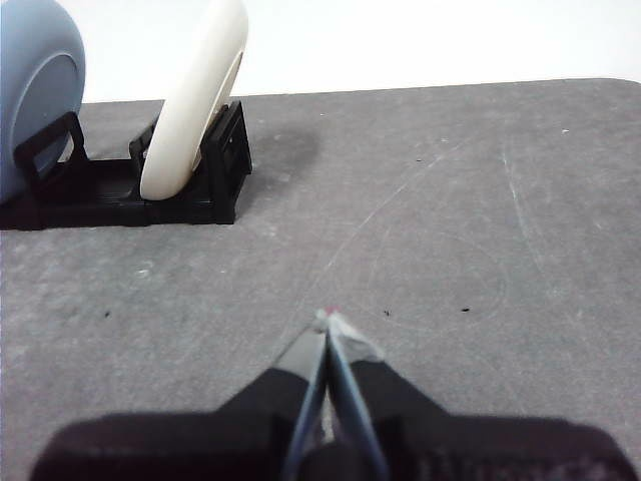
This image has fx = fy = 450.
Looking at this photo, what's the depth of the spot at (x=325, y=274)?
Roughly 13.5 in
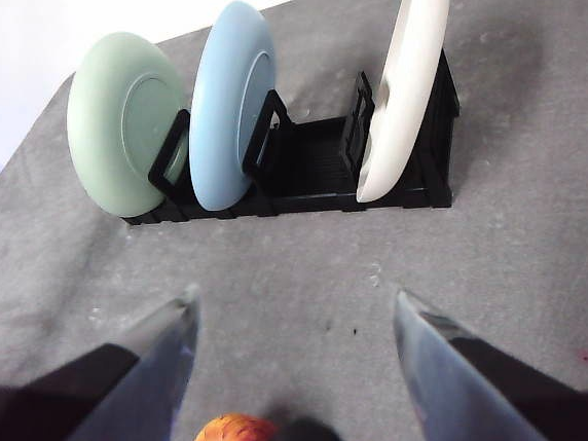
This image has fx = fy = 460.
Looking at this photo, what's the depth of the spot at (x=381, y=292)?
Roughly 15.1 in
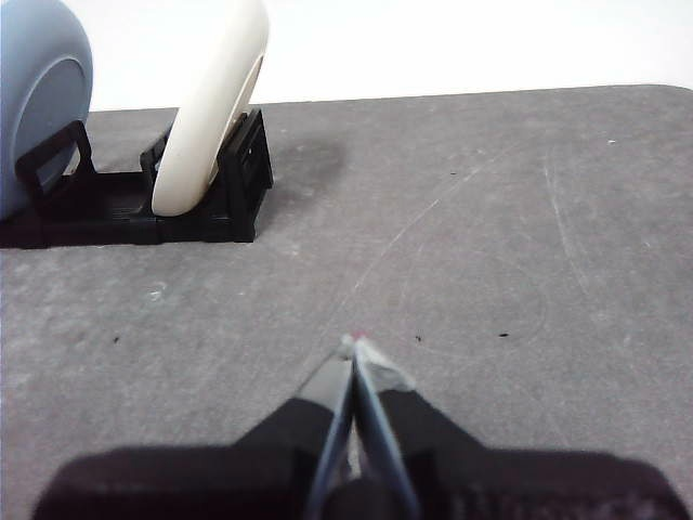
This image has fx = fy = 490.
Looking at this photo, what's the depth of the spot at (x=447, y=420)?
Roughly 3.4 in
